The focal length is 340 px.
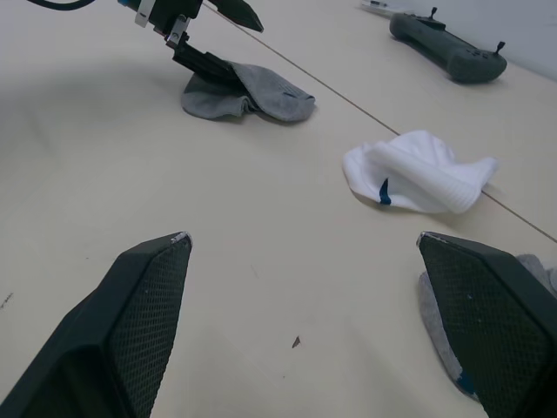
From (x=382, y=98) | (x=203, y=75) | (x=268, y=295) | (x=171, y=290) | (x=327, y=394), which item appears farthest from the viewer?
(x=382, y=98)

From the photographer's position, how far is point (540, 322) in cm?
5.9

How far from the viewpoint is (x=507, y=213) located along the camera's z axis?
27.7 centimetres

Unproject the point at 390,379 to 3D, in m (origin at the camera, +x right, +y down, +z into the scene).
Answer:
(0.057, 0.086, 0.169)

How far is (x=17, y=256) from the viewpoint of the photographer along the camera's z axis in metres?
0.19

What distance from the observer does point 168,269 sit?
85 millimetres

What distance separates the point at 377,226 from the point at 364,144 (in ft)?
0.30

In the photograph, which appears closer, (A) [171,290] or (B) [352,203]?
(A) [171,290]

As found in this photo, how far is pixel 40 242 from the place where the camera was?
7.82 inches

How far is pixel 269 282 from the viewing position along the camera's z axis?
0.661ft

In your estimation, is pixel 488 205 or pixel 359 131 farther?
pixel 359 131

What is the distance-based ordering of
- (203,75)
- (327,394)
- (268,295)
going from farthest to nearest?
(203,75) > (268,295) > (327,394)

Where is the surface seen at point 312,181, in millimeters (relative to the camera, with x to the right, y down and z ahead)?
(29, -22, 277)

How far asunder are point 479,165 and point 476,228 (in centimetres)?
5.8

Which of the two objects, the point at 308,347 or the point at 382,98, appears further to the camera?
the point at 382,98

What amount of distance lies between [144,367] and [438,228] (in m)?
0.24

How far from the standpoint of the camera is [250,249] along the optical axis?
21.7 cm

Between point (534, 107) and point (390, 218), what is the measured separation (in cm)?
35.8

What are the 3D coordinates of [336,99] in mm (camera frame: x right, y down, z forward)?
(68, -126, 391)

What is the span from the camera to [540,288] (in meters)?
0.07

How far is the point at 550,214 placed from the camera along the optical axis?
28.3 cm

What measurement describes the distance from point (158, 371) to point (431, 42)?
59.4 cm

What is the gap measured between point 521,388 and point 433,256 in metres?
0.04
